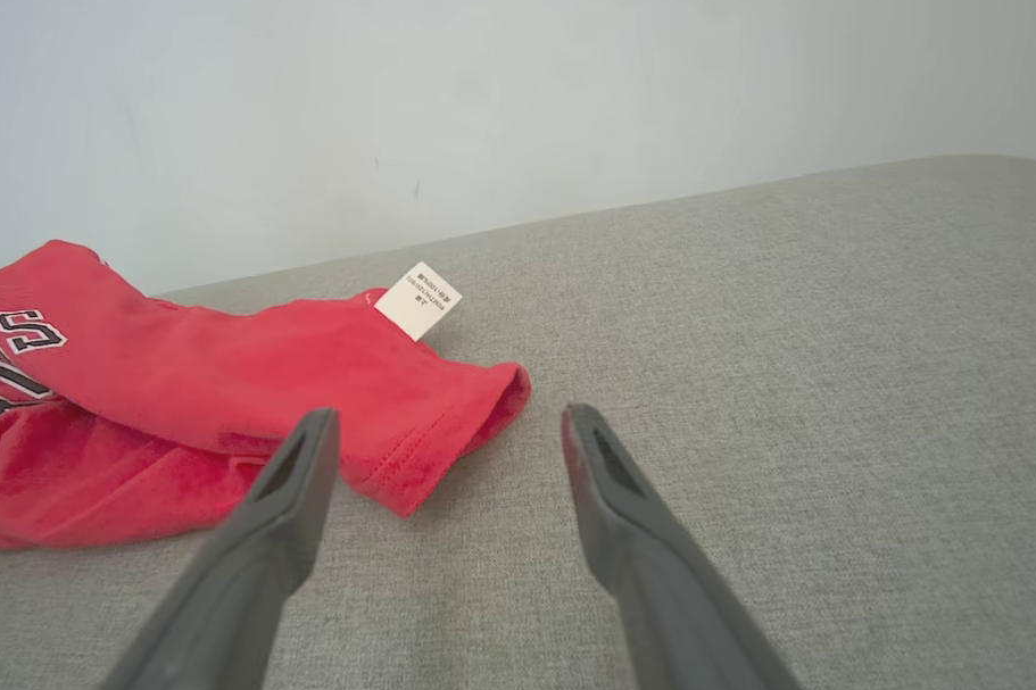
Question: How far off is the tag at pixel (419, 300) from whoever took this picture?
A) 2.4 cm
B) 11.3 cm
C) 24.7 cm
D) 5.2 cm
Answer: C

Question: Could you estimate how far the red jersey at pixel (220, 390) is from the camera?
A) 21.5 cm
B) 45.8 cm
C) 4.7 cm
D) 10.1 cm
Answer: A

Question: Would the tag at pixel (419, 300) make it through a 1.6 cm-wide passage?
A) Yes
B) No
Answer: B

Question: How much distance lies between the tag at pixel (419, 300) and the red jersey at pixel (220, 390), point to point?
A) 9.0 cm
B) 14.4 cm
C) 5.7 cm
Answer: A

